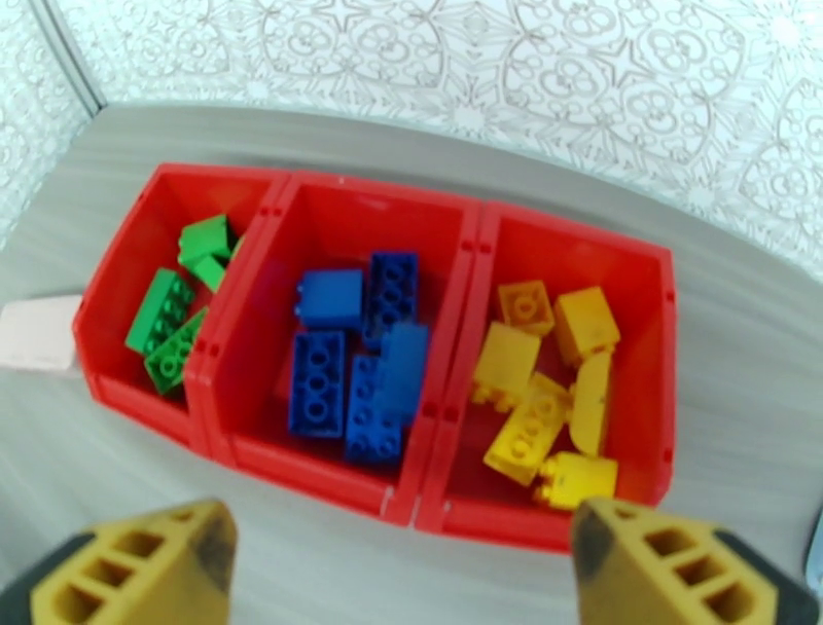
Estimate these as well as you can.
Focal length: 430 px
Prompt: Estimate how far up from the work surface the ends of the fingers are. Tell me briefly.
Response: The drop is 16.6 cm.

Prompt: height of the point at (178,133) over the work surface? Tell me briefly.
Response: Its height is 0.0 cm.

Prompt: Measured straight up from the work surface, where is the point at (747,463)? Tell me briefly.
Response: It's 0.0 cm up.

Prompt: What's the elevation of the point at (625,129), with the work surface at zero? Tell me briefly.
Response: Its height is 4.3 cm.

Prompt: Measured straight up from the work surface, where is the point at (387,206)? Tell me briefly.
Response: It's 6.9 cm up.

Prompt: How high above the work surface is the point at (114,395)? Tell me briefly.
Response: It's 3.9 cm up.

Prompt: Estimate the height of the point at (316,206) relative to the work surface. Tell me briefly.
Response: It's 6.0 cm up.

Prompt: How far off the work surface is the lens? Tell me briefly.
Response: The camera is at 26.8 cm.

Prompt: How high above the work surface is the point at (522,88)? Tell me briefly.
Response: Its height is 5.4 cm.

